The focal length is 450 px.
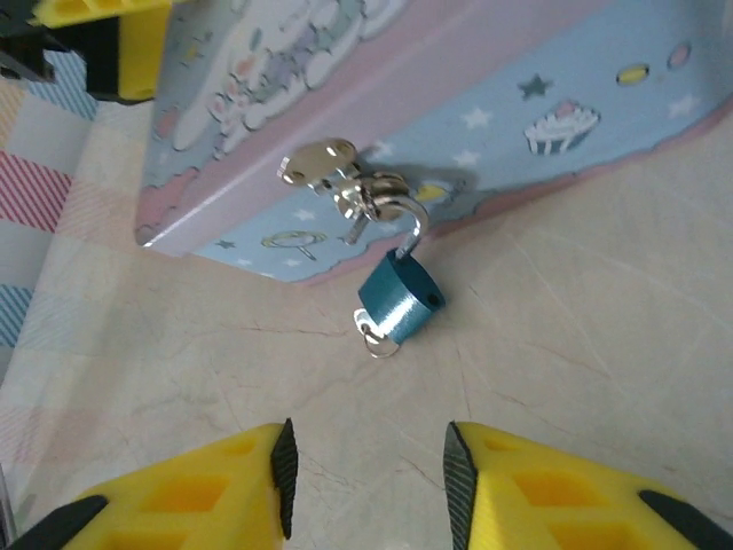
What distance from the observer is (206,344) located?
0.255 m

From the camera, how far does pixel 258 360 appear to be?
0.714 feet

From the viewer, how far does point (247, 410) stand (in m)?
0.213

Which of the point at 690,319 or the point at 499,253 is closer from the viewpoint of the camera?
the point at 690,319

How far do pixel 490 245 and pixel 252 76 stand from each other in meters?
0.089

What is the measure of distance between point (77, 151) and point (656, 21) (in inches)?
29.94

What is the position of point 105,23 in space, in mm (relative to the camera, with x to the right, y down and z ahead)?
(-132, -130, 230)

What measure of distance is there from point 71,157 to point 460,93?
730 mm

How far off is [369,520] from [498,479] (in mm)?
101

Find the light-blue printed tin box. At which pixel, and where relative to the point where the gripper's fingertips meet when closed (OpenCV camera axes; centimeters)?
(493, 93), offset (2.7, -7.5, 0.5)

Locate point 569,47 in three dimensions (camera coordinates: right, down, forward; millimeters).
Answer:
(41, -45, 87)

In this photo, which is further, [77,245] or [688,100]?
[77,245]

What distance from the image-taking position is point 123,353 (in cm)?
33.5

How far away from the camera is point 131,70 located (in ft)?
0.772

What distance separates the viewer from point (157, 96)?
18.4 centimetres

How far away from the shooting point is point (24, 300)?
2.115 feet

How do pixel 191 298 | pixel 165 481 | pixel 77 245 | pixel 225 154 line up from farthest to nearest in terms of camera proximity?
1. pixel 77 245
2. pixel 191 298
3. pixel 225 154
4. pixel 165 481

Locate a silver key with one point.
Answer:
[375, 339]

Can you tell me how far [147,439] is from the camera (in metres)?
0.276
